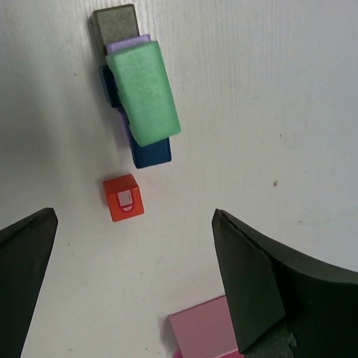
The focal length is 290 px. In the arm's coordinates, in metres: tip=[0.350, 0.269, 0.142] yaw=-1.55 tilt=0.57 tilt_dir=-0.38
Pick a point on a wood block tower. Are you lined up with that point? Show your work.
Wood block tower: pixel (139, 89)
Where the gripper would land: (105, 152)
Gap right in the image ≈ 0.015 m
Gap up in the image ≈ 0.059 m
Image right, in the arm's axes = (cos(yaw), sin(yaw)) = (cos(-1.55), sin(-1.55)) = (0.021, -1.000)
Image up, in the arm's axes = (-sin(yaw), cos(yaw)) = (1.000, 0.021)
Move = gap right × image right + gap up × image up = 0.015 × (0.021, -1.000) + 0.059 × (1.000, 0.021) = (0.059, -0.014) m
Target = tip + move = (0.350, 0.269) + (0.059, -0.014) = (0.409, 0.255) m
Distance to move = √(0.059² + (-0.014)²) = 0.061 m
Lined up (within 0.02 m)? 0.061 ≥ 0.02, so no
